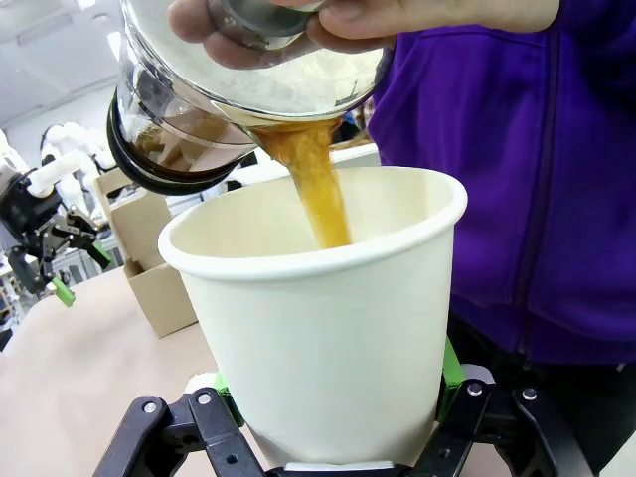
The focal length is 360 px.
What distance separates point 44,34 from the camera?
2091 millimetres

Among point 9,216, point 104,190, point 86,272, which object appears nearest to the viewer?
point 9,216

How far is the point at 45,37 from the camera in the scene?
7.097 ft

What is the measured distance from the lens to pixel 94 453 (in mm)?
251

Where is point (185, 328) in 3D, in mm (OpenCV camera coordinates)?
(-176, 109, 448)

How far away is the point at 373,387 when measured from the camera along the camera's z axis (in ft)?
0.25

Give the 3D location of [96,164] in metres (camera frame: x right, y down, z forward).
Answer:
(-1.396, -0.514, 1.940)

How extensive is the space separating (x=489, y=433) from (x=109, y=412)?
367 millimetres

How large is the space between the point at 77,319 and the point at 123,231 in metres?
0.24

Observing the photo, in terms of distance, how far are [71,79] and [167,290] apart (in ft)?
17.42

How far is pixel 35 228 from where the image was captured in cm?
35.2

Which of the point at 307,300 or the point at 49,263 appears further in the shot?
the point at 49,263

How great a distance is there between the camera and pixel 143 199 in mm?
465

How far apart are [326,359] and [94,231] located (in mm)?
506

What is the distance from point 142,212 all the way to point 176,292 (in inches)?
5.32

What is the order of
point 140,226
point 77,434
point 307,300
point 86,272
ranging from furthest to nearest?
point 86,272 → point 140,226 → point 77,434 → point 307,300

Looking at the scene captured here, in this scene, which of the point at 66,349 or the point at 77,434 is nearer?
the point at 77,434

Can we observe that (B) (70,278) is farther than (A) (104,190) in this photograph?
Yes

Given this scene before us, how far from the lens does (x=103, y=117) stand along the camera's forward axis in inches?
199.01

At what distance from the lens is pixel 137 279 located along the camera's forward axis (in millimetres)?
408

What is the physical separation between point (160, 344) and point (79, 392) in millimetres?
128

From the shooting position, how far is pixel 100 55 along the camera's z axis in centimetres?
346.4

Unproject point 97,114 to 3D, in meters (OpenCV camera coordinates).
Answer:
(-3.707, -2.207, 4.998)
